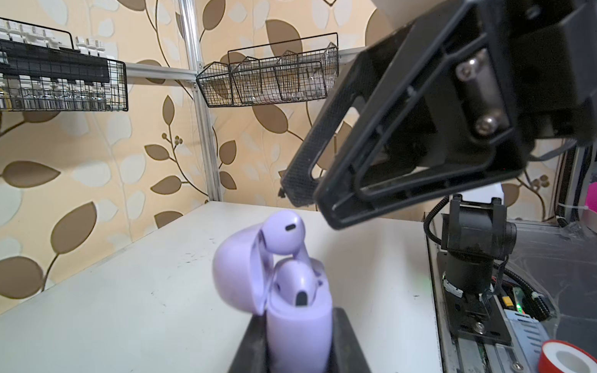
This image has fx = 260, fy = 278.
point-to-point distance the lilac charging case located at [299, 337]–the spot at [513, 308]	460 millimeters
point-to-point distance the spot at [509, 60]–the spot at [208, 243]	639 millimeters
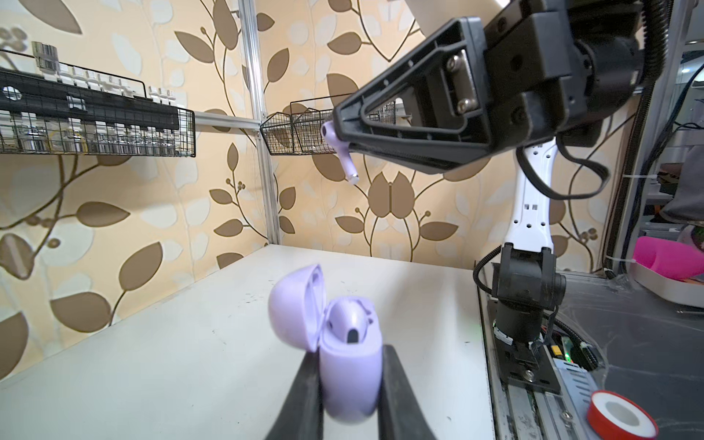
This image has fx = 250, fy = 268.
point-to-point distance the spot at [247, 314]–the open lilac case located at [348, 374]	514 millimeters
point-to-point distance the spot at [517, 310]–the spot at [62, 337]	810 millimeters
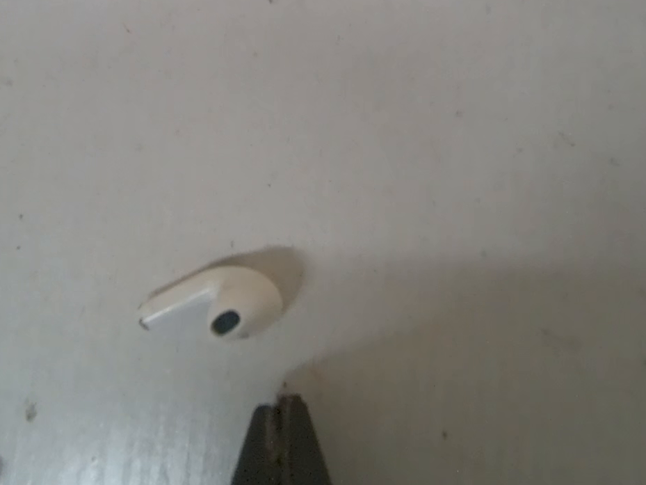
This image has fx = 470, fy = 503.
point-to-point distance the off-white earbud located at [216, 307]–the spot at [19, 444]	56 millimeters
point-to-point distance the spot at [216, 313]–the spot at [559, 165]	79 millimeters
